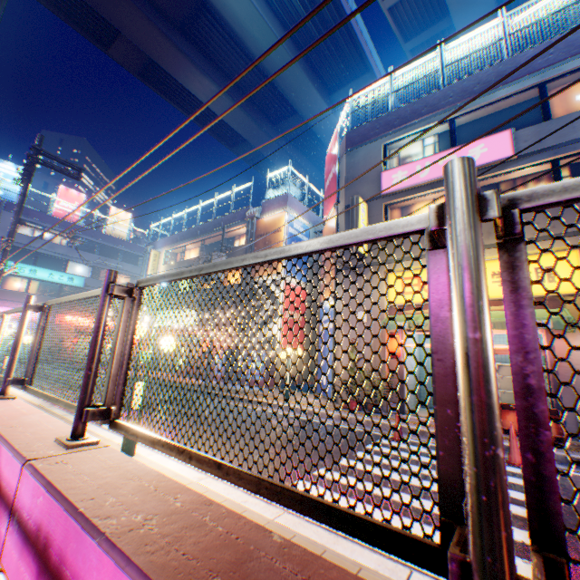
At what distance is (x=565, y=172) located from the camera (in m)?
9.41

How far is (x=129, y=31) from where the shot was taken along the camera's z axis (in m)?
21.2

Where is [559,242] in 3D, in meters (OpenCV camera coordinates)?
(8.04, -1.42, 8.65)

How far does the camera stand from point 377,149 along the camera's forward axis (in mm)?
13195

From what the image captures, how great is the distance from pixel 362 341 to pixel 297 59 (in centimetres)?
1021

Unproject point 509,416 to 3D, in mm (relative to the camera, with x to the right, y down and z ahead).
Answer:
(6435, 3702, 8492)

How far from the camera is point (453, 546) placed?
737 mm

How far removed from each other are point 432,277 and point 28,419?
3.58 meters

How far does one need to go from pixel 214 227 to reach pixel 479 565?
25.4 metres

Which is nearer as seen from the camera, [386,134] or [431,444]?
[431,444]

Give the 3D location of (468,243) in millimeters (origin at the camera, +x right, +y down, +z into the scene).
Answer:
(498, -130, 811)

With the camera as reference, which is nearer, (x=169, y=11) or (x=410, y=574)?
(x=410, y=574)

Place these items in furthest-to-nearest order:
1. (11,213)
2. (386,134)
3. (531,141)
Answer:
(11,213), (386,134), (531,141)

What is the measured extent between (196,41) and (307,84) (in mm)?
9372

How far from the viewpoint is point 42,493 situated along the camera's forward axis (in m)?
1.47

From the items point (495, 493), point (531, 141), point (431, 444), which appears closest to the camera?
point (495, 493)

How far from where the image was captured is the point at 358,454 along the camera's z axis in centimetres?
621

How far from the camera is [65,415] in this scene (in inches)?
284

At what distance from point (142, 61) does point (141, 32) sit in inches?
158

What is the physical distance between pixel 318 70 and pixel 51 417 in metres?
30.1

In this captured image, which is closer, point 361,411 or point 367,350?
point 361,411

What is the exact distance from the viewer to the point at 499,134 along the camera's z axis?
33.2ft

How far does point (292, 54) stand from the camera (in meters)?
22.4
